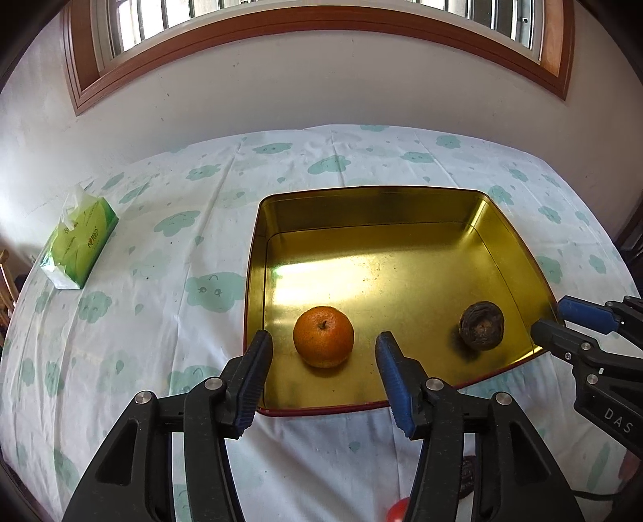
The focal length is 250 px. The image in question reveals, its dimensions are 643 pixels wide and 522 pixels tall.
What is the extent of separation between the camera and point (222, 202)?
0.956ft

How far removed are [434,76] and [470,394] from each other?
2.137 ft

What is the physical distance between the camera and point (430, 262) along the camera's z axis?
22.6 centimetres

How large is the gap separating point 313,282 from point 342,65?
522mm

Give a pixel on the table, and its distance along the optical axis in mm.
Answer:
[161,249], 246 mm

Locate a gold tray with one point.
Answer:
(362, 209)

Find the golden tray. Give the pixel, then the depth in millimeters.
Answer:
[257, 225], 191 millimeters

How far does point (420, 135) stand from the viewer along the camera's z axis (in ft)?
1.359

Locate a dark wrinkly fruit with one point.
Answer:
[481, 325]

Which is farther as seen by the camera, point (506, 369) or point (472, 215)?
point (472, 215)

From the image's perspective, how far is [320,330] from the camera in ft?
0.499

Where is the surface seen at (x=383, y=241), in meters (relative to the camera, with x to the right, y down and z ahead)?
(0.060, -0.030, 0.241)

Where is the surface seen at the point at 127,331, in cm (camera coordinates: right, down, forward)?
(-19.4, 5.9, 18.2)

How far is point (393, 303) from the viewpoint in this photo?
7.88 inches

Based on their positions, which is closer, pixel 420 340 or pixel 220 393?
pixel 220 393

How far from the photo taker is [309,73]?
0.429 meters

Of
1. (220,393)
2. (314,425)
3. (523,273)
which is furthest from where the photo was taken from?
(523,273)

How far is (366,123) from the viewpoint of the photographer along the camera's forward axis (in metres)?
0.532

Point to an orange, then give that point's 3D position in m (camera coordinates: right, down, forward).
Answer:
[324, 336], at (0.001, 0.040, 0.150)

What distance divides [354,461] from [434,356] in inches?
3.85

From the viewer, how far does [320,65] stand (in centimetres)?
41.5

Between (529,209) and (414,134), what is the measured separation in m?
0.264
